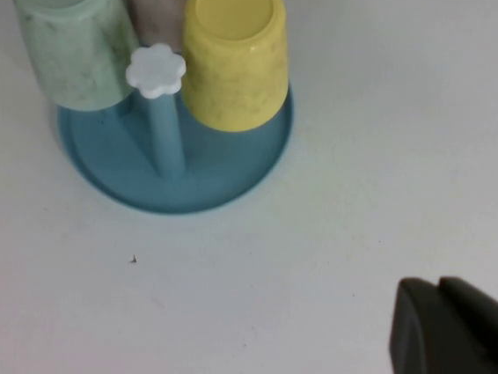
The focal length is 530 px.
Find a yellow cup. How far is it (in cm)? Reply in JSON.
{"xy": [234, 40], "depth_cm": 29.1}
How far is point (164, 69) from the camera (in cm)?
29.2
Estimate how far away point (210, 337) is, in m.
0.378
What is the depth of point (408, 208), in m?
0.417
